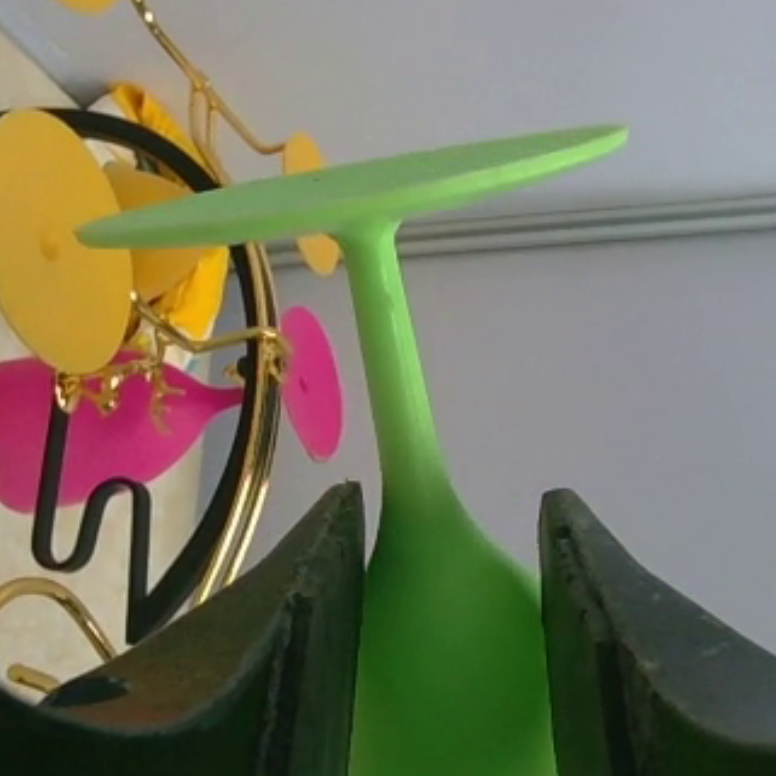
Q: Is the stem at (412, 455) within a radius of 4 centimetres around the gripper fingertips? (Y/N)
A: Y.
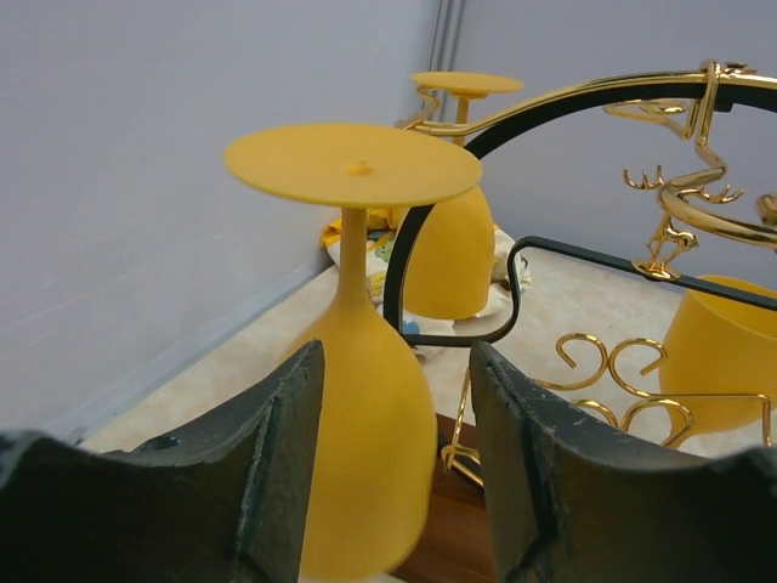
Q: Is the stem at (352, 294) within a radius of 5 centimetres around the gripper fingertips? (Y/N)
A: Y.
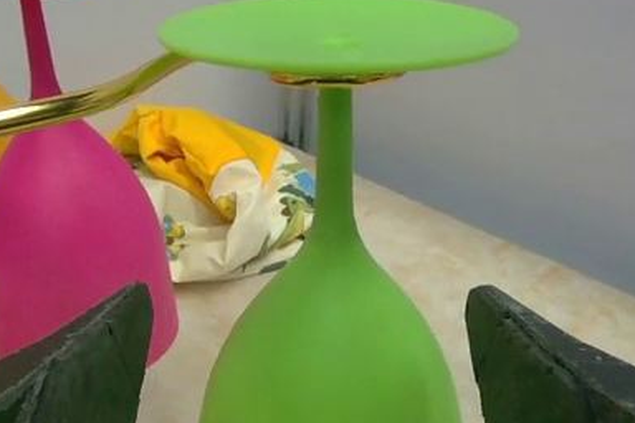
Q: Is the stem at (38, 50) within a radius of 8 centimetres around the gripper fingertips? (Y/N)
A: N.
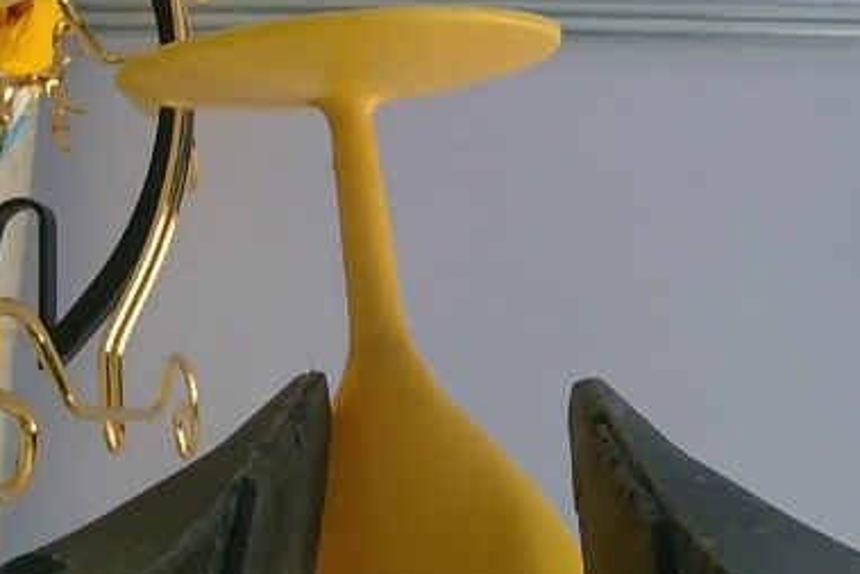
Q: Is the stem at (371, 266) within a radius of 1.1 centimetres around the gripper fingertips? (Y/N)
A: N.
